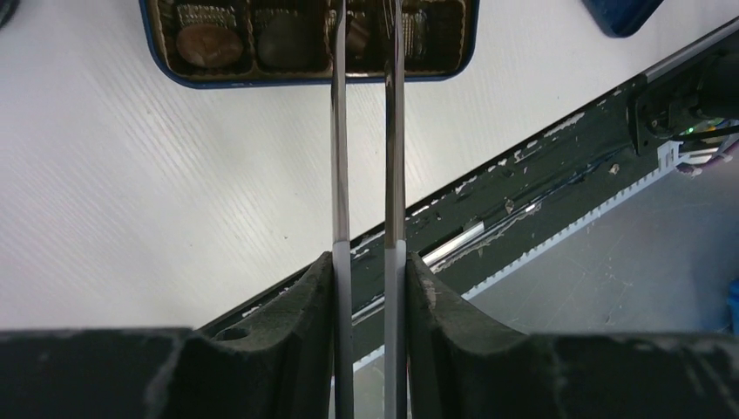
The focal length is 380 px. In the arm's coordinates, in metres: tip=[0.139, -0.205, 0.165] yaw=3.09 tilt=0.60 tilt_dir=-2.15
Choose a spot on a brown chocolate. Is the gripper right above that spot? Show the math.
Brown chocolate: pixel (208, 44)
Spot straight below the gripper: (305, 165)
Offset right in the picture ≈ -0.054 m
Offset up in the picture ≈ 0.084 m
Picture right, in the arm's axes = (cos(yaw), sin(yaw)) = (cos(3.09), sin(3.09)) = (-0.999, 0.052)
Picture up, in the arm's axes = (-sin(yaw), cos(yaw)) = (-0.052, -0.999)
Move = offset right · picture right + offset up · picture up = -0.054 · (-0.999, 0.052) + 0.084 · (-0.052, -0.999) = (0.050, -0.087) m
New position = tip + move = (0.139, -0.205) + (0.050, -0.087) = (0.189, -0.292) m
Length of the move = √(0.050² + (-0.087)²) = 0.100 m
Lined up (within 0.02 m)? 0.100 ≥ 0.02, so no
